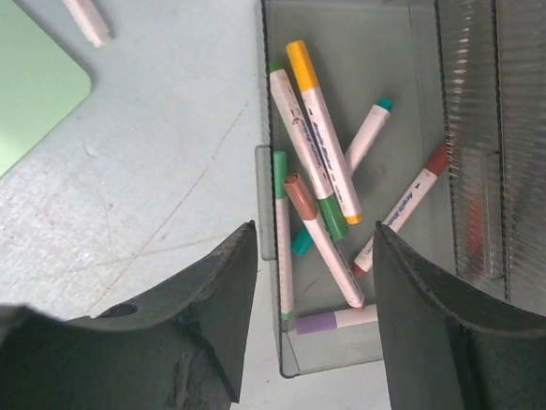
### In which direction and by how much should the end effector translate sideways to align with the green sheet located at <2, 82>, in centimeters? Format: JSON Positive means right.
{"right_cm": -18.2}

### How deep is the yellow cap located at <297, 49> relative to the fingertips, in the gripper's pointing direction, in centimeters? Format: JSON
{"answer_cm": 14.1}

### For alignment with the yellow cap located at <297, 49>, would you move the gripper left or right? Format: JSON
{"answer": "left"}

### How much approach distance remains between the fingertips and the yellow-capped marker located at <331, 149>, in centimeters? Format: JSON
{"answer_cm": 10.0}

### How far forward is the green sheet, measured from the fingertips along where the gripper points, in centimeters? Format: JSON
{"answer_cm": 11.1}

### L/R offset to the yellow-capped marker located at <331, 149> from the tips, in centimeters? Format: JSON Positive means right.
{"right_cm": 0.9}

